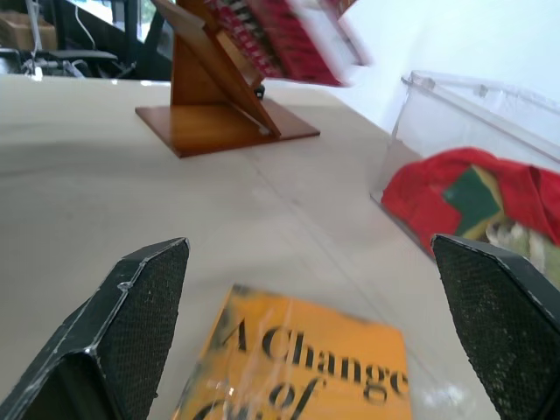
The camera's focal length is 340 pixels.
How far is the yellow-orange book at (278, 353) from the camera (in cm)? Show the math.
Real span: about 16.4 cm
Opposite edges: (201, 353), (404, 353)
Apparent span = 404 - 201 = 203 px
Depth = focal length * real span / apparent span = 340 * 16.4 / 203 = 27.5 cm
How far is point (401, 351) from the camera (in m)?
0.282
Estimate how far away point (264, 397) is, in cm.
23.3
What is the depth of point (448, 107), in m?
0.397
